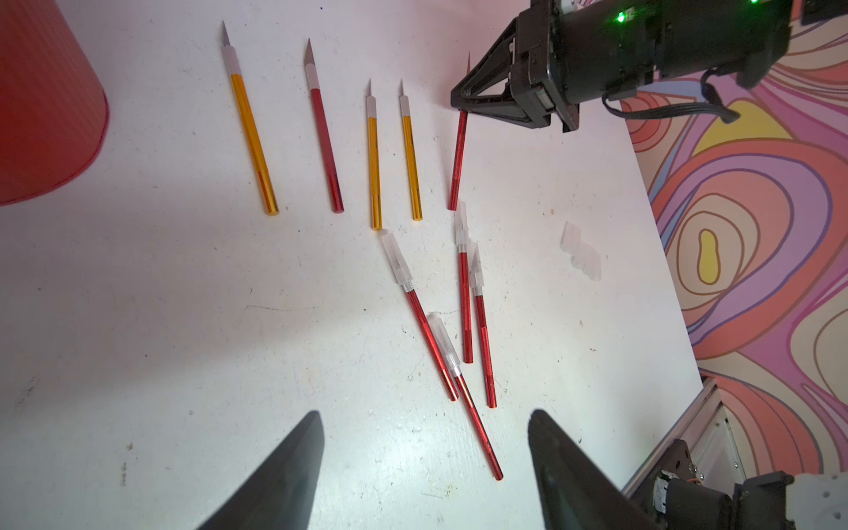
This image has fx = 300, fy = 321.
From the gripper's perspective, how far above or below its aim is the bare red knife located at (x=458, y=160) in cm?
Up 3.8 centimeters.
The bare red knife located at (x=458, y=160): how far in front of the fingers, along the direction the hand points in cm?
~24.8 centimeters.
Tell me the sideways distance I'd have to cover to line up with the bare red knife located at (x=458, y=160). Give it in cm.
Right 3.3 centimeters.
